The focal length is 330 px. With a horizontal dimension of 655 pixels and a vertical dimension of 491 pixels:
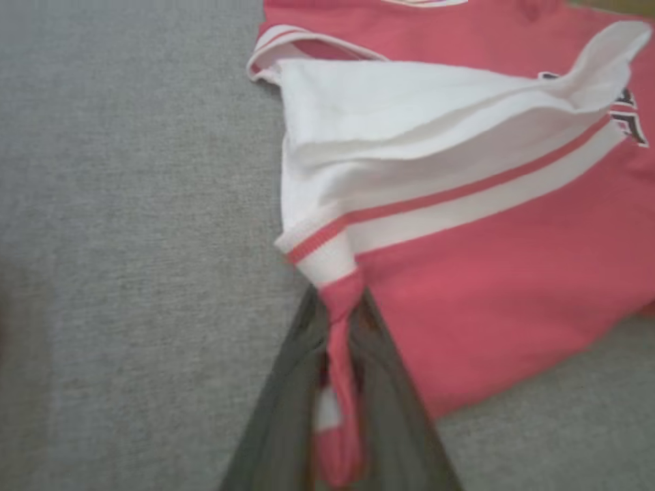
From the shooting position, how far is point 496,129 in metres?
0.097

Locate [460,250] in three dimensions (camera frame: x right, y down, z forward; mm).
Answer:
(43, 2, 106)

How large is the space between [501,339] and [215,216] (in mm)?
96

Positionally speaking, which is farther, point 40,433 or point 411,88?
point 411,88

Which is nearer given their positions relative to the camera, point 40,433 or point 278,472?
point 278,472

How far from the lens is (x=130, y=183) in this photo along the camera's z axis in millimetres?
112

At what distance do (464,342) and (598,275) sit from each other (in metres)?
0.055

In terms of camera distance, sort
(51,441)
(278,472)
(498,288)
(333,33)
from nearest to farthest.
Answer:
(278,472) < (51,441) < (498,288) < (333,33)

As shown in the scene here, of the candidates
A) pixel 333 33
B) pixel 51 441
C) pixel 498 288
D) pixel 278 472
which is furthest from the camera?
pixel 333 33

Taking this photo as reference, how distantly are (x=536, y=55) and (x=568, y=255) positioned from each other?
0.138 metres

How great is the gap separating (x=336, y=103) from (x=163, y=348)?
0.086m

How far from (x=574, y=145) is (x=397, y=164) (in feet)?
0.230

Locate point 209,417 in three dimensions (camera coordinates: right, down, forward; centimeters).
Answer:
(-3.0, 4.4, 8.3)

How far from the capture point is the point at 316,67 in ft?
0.363

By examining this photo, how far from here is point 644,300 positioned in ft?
0.336

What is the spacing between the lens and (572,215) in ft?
0.388

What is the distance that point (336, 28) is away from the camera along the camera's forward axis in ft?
0.550

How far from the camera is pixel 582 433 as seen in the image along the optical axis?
93 mm

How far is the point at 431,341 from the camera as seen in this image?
3.64 inches

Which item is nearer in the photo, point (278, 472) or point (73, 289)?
point (278, 472)

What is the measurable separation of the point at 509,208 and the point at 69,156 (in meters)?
0.151

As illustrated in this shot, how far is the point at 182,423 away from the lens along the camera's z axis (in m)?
0.082

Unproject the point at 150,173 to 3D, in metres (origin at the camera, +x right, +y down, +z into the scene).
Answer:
(-0.060, -0.024, 0.115)
